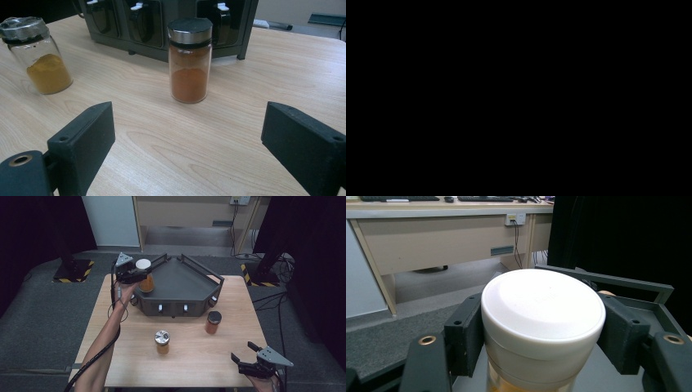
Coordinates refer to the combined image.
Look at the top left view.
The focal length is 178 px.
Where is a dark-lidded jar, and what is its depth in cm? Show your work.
Pixel: (189, 61)
Edge pixels: (190, 18), (190, 103)
Size in the image = 103 - 18 = 85 px
True size ≈ 11.8 cm
Distance from the camera = focal length · true size / size in the image = 178 · 11.8 / 85 = 24.7 cm
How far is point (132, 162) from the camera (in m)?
0.20
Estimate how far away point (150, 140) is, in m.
0.22
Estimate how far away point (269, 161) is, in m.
0.20
